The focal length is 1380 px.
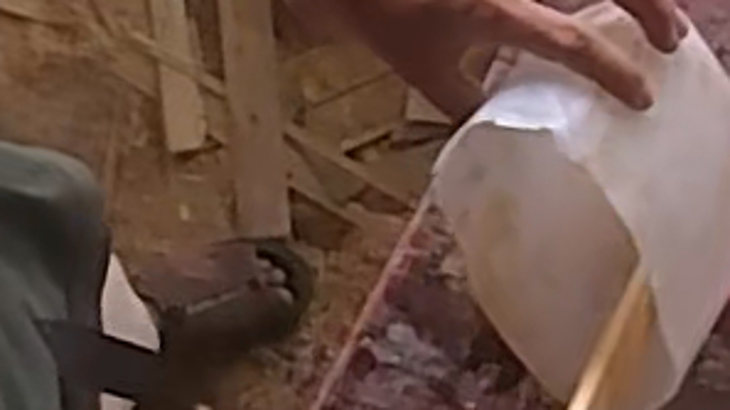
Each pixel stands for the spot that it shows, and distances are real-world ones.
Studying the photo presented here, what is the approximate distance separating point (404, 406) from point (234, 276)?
0.792 meters

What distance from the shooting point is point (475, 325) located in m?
0.713

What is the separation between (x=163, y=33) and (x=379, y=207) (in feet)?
1.039

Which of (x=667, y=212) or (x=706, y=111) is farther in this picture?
(x=706, y=111)

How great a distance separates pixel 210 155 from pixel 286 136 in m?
0.088

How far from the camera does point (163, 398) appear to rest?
1.458 m

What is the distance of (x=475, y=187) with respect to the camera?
62.1 centimetres

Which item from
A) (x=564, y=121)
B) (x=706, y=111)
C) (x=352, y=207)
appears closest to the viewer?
(x=564, y=121)

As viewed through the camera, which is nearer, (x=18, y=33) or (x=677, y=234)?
(x=677, y=234)

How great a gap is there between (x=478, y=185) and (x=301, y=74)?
0.912 meters

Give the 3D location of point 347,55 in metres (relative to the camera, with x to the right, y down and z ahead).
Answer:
(-0.019, -0.164, 1.502)

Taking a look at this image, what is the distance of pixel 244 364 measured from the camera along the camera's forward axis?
1.472 metres

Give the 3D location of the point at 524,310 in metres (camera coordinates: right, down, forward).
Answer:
(0.073, 0.049, 0.633)

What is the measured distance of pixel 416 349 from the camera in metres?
0.719

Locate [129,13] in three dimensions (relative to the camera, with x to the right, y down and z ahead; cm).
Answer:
(-26.7, -21.8, 157.2)

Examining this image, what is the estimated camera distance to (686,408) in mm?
706

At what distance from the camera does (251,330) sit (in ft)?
4.832

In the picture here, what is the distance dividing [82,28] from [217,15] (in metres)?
0.180

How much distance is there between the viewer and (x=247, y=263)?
4.917 feet

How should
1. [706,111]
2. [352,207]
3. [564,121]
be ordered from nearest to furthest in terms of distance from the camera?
[564,121]
[706,111]
[352,207]

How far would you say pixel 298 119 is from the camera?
4.982ft

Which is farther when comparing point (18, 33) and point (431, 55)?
point (18, 33)

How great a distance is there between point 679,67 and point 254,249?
0.938 m
